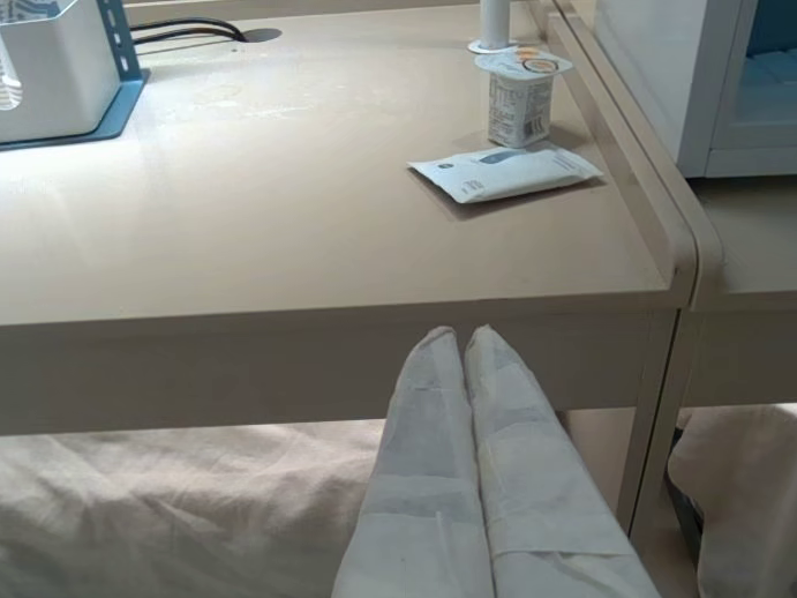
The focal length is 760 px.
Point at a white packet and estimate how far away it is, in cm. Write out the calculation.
Pixel: (496, 172)
Edge pixels: (435, 184), (584, 159)
Size in the image = √((584 - 435)² + (184 - 159)²) = 151 px
Physical size ≈ 11.9 cm
Distance from the camera = focal length × physical size / size in the image = 760 × 11.9 / 151 = 59.9 cm
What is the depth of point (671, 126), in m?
0.527
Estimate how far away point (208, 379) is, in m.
0.497
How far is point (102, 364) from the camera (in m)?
0.489
